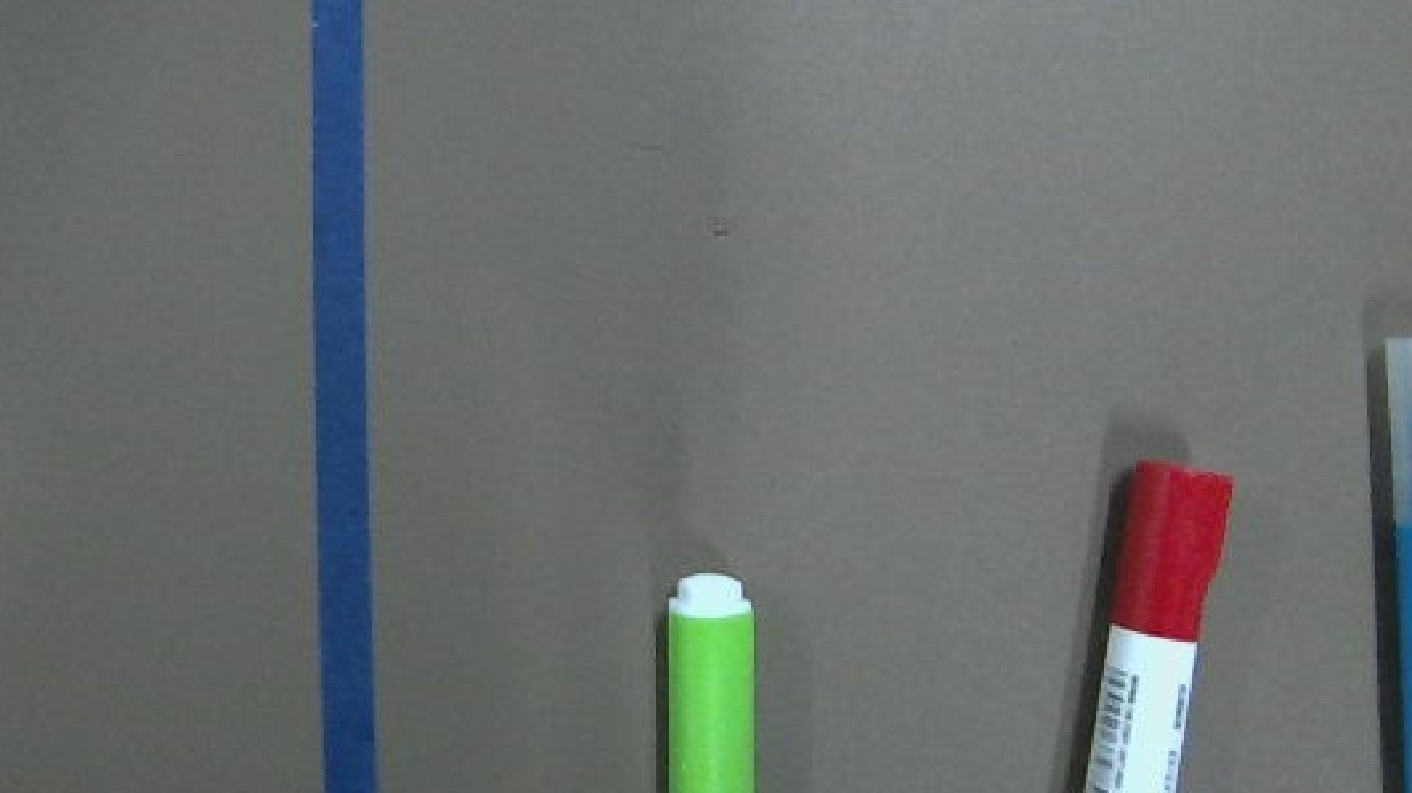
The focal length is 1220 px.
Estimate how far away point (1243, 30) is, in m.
0.240
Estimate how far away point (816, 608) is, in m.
0.233
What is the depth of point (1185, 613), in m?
0.220
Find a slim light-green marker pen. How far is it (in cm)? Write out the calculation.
Location: (709, 767)
Edge pixels: (667, 755), (755, 755)
Size in pixels = 755 - 667 = 88 px
Actual size ~ 1.6 cm
Depth = focal length * actual size / size in pixels = 1220 * 1.6 / 88 = 22.2 cm
